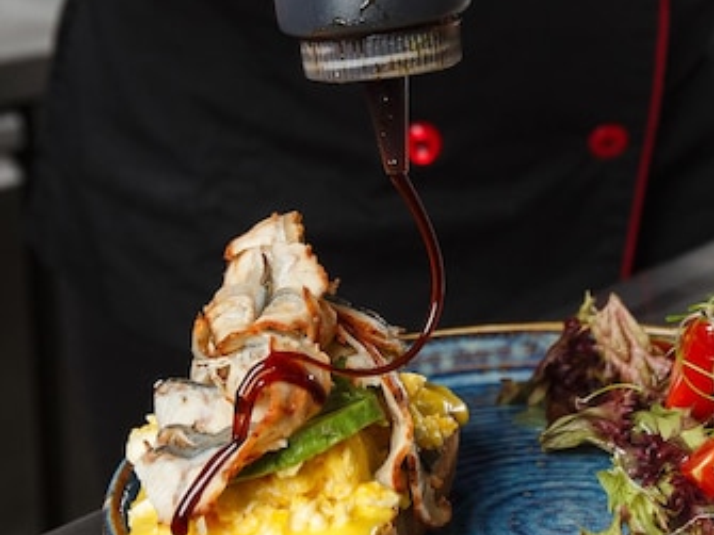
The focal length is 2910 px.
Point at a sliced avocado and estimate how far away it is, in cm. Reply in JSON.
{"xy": [322, 429], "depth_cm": 85.4}
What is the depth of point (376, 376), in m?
0.89
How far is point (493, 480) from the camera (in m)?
0.95
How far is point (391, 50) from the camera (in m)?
0.82
